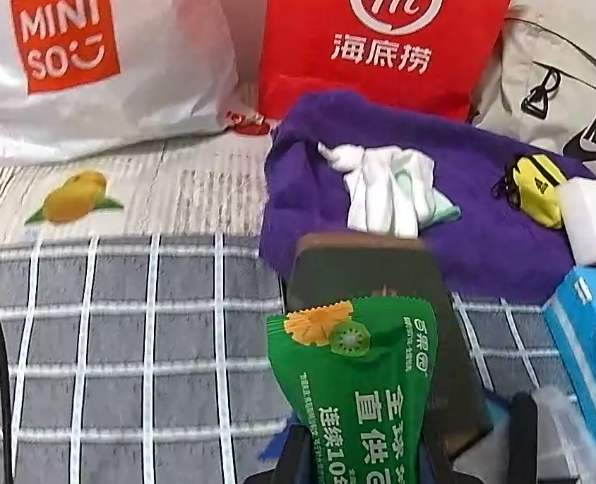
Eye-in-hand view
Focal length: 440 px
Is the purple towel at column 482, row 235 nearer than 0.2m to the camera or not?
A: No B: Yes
A
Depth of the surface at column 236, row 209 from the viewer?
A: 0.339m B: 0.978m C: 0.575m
A
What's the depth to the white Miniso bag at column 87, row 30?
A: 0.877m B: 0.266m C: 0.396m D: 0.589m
B
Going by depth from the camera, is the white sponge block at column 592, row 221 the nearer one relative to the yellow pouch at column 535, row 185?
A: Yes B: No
A
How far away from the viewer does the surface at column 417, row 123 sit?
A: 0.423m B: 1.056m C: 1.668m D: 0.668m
A
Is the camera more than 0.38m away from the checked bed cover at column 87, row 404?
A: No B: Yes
A
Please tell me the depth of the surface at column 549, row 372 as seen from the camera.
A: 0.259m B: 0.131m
A
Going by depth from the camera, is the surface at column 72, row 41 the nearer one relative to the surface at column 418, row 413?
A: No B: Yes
A
